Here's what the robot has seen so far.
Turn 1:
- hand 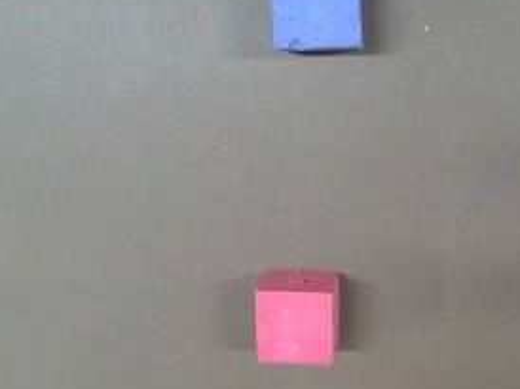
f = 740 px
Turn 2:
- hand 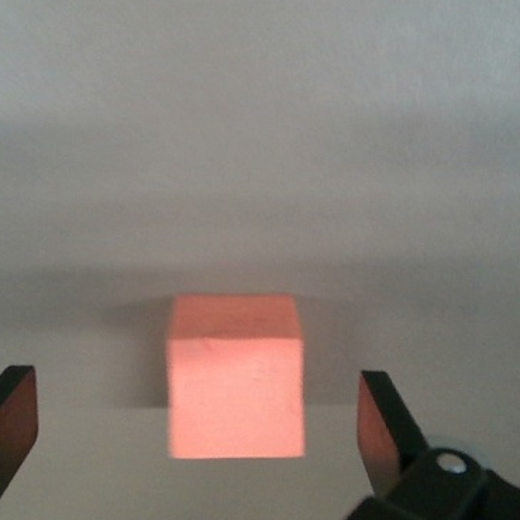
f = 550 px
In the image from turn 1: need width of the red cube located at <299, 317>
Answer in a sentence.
The red cube located at <299, 317> measures 0.066m across.
